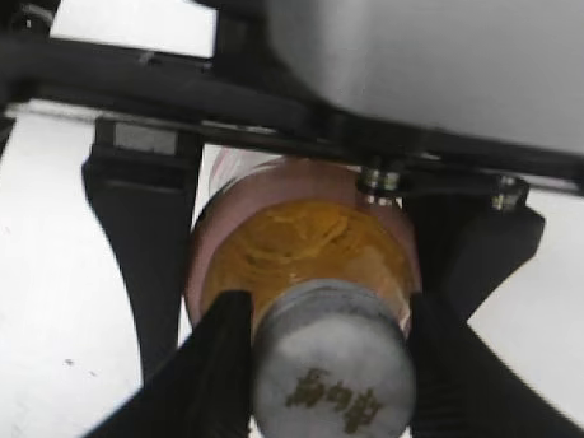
Query: The grey-white cap @ [332, 369]: nearer than 1 cm to the end effector's fingertips? Yes or no?
Result: no
